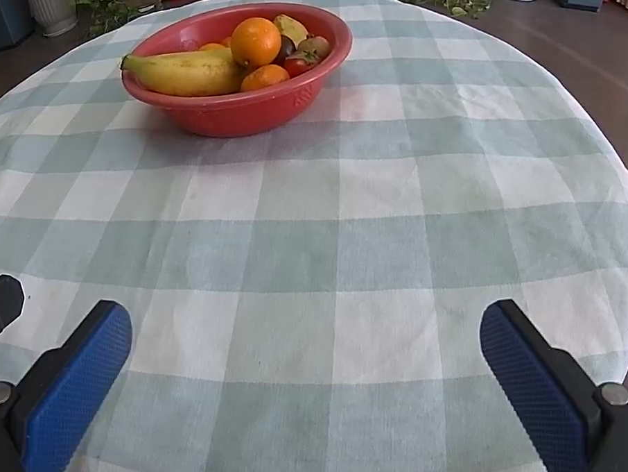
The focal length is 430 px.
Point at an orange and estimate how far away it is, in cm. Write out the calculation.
Location: (254, 43)
Endpoints: (231, 42), (281, 42)
Span in the image = 281 - 231 = 50 px
Physical span ~ 3.8 cm
Depth = focal length * physical span / span in the image = 430 * 3.8 / 50 = 32.7 cm
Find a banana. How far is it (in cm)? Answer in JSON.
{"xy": [189, 74], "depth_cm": 29.0}
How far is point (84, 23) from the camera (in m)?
2.068
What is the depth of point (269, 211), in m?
0.273
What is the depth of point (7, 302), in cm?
13.1
